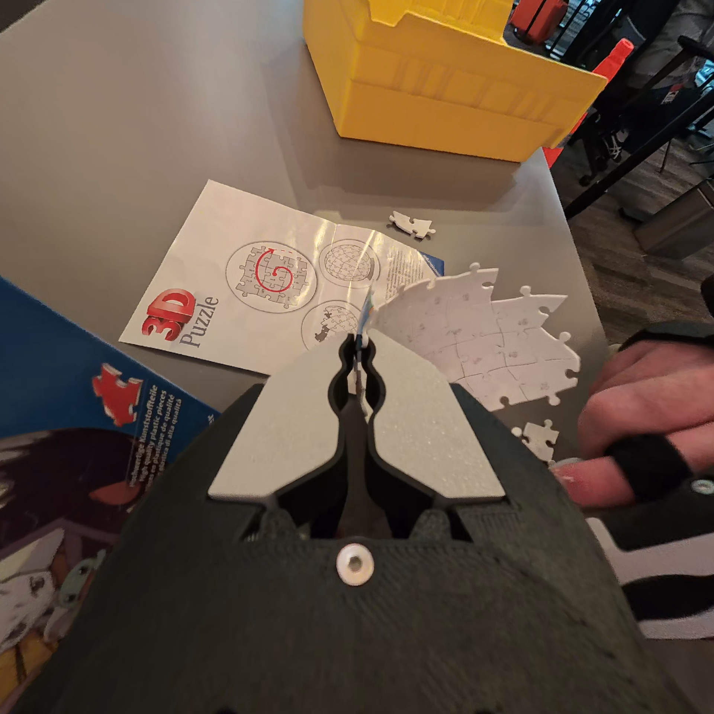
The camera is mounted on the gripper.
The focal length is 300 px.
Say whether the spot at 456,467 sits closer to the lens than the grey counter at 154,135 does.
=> yes
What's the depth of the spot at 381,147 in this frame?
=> 12.8 inches or so.
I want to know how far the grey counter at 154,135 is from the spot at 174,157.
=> About 1.0 inches, straight-line.
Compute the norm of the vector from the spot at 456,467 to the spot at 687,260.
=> About 123.8 inches apart.
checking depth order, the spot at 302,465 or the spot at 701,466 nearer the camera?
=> I'd say the spot at 302,465.
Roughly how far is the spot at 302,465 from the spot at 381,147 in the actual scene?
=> About 14.2 inches.
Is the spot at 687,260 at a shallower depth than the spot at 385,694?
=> no
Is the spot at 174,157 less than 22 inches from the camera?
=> yes
